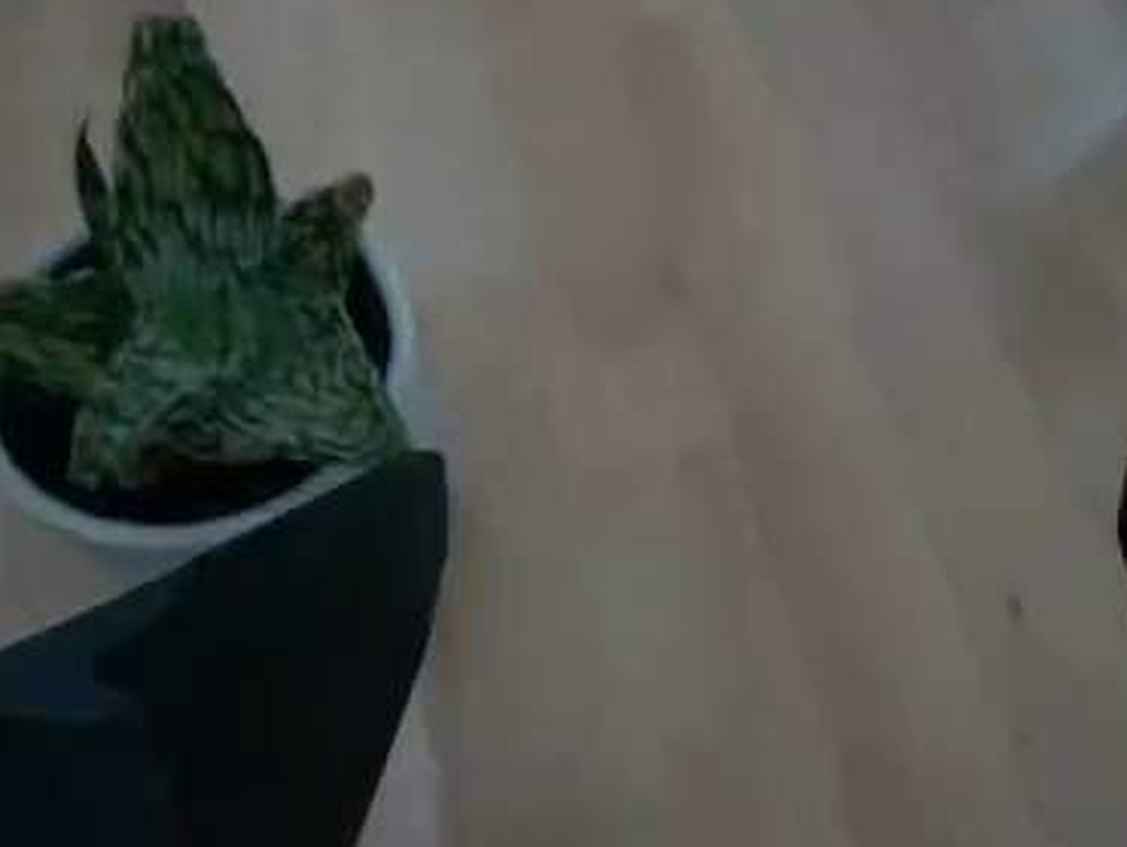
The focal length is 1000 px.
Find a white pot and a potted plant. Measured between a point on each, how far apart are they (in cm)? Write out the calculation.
White pot: at (114, 534), depth ≈ 15.9 cm
Potted plant: at (196, 345), depth ≈ 15.5 cm
Offset in the image plane ≈ 3.4 cm
Depth offset = 15.9 − 15.5 = 0.4 cm
Straight-line distance = √(offset in the image plane² + depth offset²) = √(3.4² + 0.4²) = 3.4 cm
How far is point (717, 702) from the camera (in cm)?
22.3
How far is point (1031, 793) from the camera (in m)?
0.22
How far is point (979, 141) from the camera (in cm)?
31.9
